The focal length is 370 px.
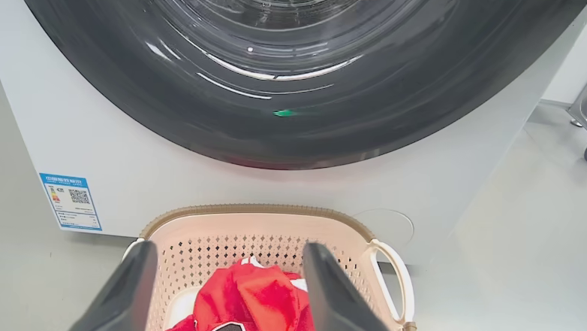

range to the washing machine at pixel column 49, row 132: 406 mm
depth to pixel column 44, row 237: 451 mm
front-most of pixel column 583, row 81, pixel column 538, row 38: pixel column 538, row 38
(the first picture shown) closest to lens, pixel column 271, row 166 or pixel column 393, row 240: pixel column 271, row 166
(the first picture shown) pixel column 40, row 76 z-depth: 369 mm
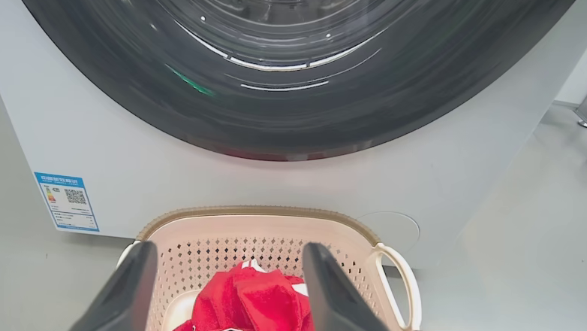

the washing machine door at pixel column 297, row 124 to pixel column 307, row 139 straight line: 19 mm
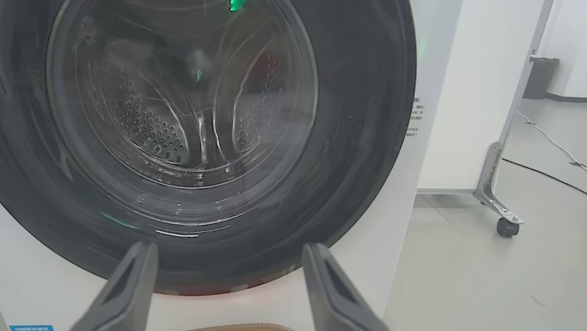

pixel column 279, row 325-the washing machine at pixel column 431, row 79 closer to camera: the washing machine at pixel column 431, row 79
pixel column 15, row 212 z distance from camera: 373 mm
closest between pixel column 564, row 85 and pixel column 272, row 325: pixel column 272, row 325
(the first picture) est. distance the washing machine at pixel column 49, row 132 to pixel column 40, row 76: 68 mm
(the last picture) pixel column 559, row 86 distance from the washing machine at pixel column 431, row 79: 2721 mm
